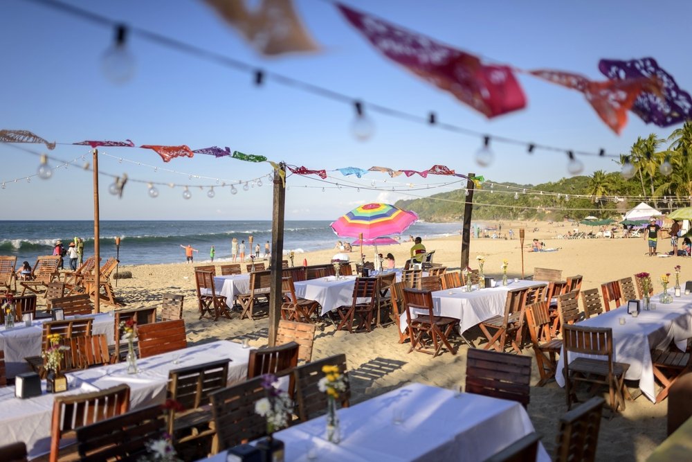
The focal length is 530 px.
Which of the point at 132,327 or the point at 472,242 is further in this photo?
the point at 472,242

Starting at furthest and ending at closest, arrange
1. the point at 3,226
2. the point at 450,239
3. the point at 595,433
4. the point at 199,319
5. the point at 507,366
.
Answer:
the point at 3,226, the point at 450,239, the point at 199,319, the point at 507,366, the point at 595,433

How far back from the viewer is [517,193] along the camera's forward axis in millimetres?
14875

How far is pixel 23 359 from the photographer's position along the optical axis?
610 centimetres

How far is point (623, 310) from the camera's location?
22.2ft

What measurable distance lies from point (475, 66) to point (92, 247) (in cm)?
4696

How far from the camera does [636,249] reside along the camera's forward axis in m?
26.4

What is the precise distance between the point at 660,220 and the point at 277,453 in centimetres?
4512

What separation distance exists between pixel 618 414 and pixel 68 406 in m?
4.68

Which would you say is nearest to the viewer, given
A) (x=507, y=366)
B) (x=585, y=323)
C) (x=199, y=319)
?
(x=507, y=366)

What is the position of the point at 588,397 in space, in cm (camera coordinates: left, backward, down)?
(-254, -561, 174)

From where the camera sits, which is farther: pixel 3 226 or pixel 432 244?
pixel 3 226

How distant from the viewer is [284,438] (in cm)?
299

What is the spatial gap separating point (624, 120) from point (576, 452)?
1.86 meters

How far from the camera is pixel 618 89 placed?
3139 millimetres

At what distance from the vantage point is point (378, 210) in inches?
477

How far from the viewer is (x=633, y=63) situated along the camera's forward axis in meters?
3.72

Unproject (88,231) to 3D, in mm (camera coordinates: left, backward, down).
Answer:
(32164, -66750, 0)

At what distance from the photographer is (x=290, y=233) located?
7412 centimetres

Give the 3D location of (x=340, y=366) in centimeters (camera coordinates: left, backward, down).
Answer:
(4, -415, 105)

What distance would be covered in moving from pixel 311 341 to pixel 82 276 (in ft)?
29.9

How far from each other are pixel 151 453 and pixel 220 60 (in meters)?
2.16

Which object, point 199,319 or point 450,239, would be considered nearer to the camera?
point 199,319
